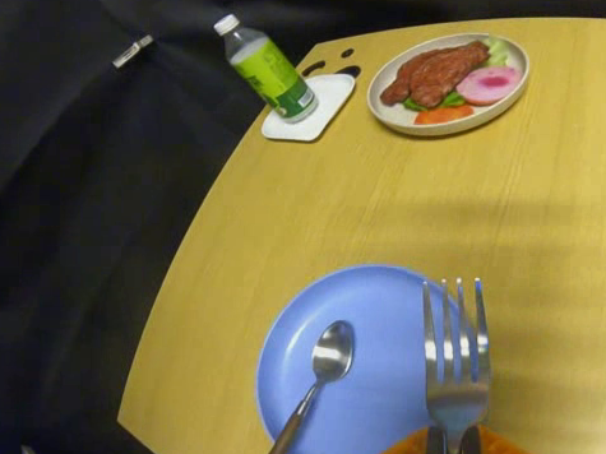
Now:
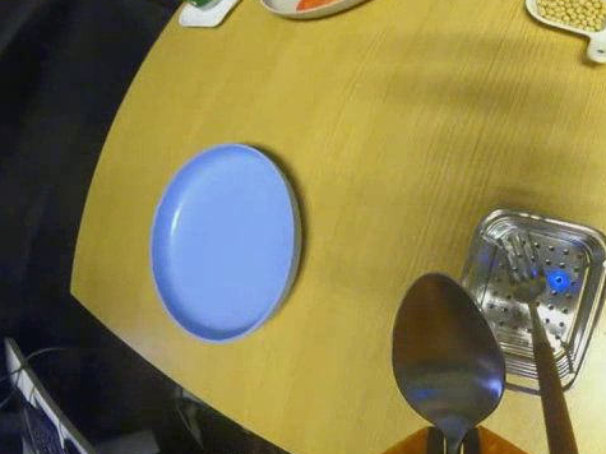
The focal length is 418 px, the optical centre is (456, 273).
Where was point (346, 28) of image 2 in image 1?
[477, 148]
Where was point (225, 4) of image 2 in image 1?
[319, 117]
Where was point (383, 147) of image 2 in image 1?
[554, 267]
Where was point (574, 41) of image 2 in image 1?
out of view
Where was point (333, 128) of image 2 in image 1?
[489, 250]
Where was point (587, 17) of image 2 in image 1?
out of view
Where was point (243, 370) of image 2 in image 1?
out of view
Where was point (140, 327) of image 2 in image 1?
out of view
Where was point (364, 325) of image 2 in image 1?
out of view
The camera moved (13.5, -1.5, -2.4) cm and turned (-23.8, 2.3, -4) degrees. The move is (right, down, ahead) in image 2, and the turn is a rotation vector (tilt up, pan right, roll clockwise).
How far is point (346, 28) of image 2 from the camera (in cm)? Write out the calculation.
Match in image 1: (477, 148)
Lens distortion: too large to triangulate
Estimated depth ≈ 36.1 cm
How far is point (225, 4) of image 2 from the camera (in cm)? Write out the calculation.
Match in image 1: (319, 117)
Lens distortion: too large to triangulate
Estimated depth ≈ 40.5 cm
